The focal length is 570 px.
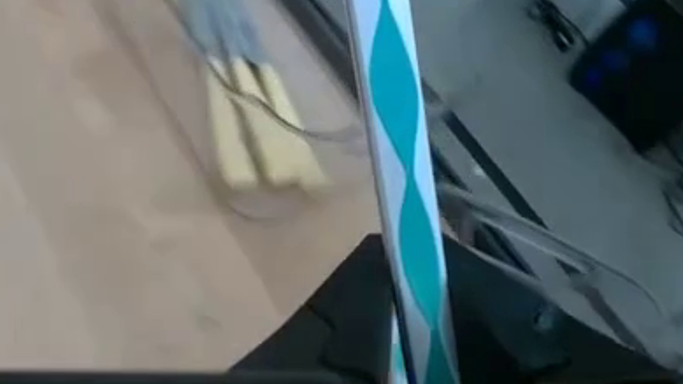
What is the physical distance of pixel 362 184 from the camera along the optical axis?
0.417 meters

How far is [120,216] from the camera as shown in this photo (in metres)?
0.333

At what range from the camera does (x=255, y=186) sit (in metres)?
0.370

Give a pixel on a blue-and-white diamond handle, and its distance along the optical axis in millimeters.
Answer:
[380, 49], 90 millimeters

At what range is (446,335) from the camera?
0.084 meters

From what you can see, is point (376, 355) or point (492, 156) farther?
point (492, 156)

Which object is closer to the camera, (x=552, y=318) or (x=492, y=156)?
(x=552, y=318)

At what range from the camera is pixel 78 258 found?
310 millimetres

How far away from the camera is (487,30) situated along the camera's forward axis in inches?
96.67

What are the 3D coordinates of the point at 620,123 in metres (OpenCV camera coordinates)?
(1.169, -0.287, 2.353)

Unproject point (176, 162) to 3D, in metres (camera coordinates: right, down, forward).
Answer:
(-0.106, -0.020, 0.369)

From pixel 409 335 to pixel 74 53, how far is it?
371 millimetres

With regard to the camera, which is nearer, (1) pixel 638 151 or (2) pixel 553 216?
(2) pixel 553 216

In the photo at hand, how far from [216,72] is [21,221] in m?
0.167

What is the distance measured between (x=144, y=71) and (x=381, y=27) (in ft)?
1.136

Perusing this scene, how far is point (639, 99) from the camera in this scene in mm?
2270

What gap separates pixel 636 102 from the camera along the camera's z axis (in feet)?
7.495

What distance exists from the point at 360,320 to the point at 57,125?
332mm
